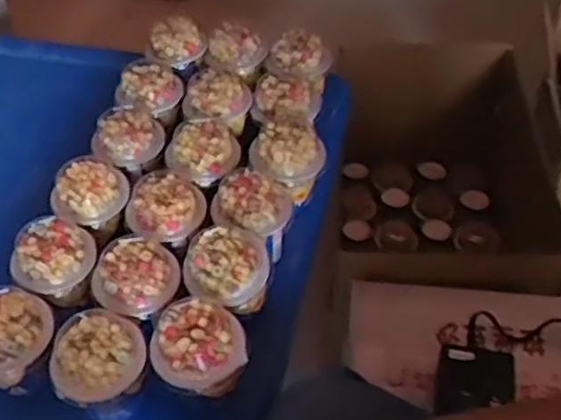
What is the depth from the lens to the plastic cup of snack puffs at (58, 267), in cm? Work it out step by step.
Edge pixels: (54, 215), (55, 305)
Actual span across the view ≈ 7.6 cm
Apparent span = √((55 - 54)² + (305 - 215)²) = 90 px
Focal length ≈ 720 px
Depth = focal length × actual span / apparent span = 720 × 7.6 / 90 = 60.8 cm
